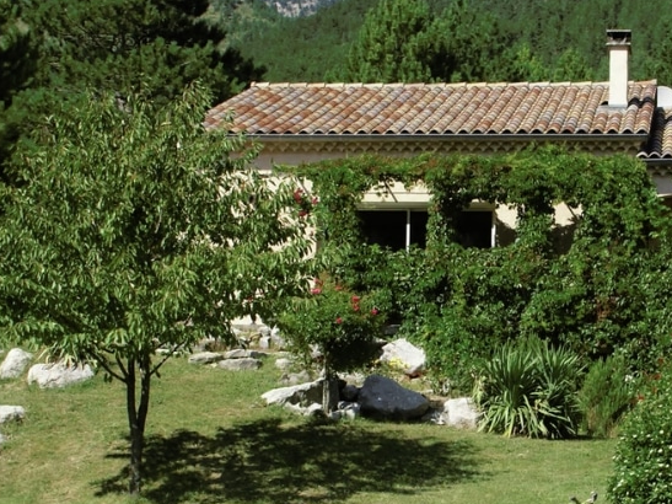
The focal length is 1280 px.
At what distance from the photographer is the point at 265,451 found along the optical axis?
1557cm

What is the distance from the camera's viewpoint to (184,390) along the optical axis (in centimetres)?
1815

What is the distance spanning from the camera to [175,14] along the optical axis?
114ft

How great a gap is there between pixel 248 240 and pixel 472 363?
566cm

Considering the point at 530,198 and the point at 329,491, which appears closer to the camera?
the point at 329,491

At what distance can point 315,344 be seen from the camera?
17.0 m

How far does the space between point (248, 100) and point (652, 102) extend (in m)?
7.64

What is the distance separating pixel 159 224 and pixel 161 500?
293cm

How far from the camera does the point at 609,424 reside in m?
17.1

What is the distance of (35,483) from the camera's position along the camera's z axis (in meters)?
15.1

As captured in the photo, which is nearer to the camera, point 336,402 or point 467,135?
point 336,402

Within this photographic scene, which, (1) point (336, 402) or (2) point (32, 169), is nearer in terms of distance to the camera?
(2) point (32, 169)

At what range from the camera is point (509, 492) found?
13.6m

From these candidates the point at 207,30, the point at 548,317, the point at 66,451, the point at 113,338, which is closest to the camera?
the point at 113,338

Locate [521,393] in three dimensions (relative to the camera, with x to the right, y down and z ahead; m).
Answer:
(2.47, 1.89, 17.01)

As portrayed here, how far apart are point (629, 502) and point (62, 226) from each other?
667 centimetres

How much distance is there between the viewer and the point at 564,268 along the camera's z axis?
19320 millimetres

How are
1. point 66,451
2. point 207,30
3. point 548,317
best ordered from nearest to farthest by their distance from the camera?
point 66,451 → point 548,317 → point 207,30

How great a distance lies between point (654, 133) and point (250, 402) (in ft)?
29.8

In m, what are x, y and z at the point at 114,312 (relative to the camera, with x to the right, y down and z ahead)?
(-2.23, 0.61, 13.44)

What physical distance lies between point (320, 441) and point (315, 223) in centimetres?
545

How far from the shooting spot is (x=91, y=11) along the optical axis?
3445cm

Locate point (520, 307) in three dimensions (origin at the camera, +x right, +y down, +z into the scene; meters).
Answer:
(2.81, 0.86, 19.50)
